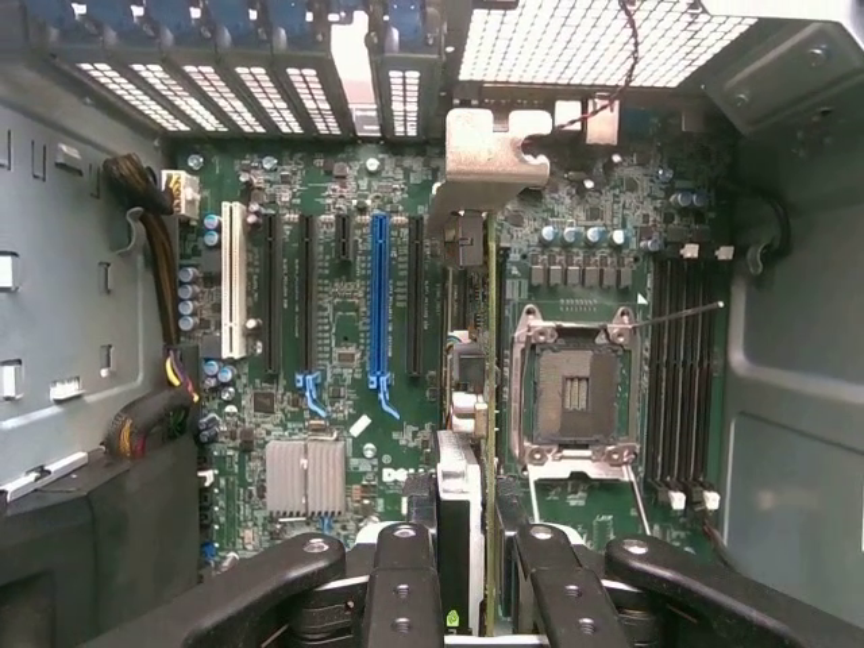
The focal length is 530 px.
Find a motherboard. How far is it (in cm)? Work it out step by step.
Pixel: (338, 330)
Edge pixels: (187, 341), (724, 331)
Apparent size = sqrt((724 - 187)^2 + (341 - 331)^2) = 537 px
True size ≈ 31.5 cm
Distance = focal length * true size / apparent size = 530 * 31.5 / 537 = 31.1 cm
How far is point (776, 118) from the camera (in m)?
0.238
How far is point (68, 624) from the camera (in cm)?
19.0
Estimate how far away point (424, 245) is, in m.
0.304
